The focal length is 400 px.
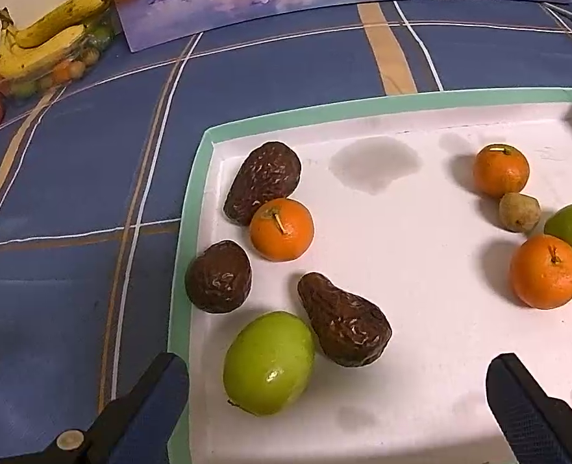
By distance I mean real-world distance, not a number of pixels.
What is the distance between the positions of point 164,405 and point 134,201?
0.230 m

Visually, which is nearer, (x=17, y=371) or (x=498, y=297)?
(x=498, y=297)

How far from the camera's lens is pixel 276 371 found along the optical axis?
165mm

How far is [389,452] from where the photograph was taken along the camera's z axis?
0.162 m

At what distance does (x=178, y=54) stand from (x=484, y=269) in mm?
395

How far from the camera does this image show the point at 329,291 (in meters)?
0.192

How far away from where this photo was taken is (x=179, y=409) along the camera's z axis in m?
0.102

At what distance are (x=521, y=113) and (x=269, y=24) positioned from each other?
299mm

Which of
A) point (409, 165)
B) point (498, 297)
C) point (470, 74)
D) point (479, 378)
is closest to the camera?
point (479, 378)

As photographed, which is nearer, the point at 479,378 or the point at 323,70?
the point at 479,378

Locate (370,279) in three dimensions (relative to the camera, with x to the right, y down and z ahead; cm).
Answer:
(4.6, 2.6, 21.5)

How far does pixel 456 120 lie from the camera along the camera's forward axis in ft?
0.868

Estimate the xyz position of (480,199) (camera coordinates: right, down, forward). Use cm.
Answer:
(12.1, -2.1, 22.8)

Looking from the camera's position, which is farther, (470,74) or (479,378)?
(470,74)

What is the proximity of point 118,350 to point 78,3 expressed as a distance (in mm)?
454

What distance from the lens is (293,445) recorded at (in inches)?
6.85

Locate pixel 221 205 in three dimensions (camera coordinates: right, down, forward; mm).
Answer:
(-44, -18, 269)

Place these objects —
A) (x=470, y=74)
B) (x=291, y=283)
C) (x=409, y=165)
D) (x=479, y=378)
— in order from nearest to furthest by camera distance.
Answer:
(x=479, y=378) → (x=291, y=283) → (x=409, y=165) → (x=470, y=74)

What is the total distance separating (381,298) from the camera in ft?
0.680

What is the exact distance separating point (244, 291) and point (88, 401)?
4.94 inches

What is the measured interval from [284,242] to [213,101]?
19.2 centimetres

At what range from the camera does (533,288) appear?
0.547 ft

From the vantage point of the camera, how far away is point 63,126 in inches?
15.57
